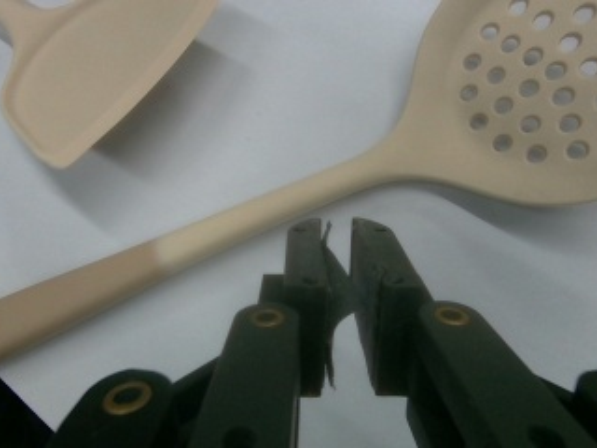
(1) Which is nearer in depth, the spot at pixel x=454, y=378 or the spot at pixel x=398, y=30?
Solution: It's the spot at pixel x=454, y=378.
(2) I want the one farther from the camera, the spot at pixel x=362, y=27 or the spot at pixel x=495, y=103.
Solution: I'd go with the spot at pixel x=362, y=27.
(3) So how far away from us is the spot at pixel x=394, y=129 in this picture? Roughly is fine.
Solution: About 17 centimetres.
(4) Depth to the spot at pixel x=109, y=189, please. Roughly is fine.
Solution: About 18 centimetres.
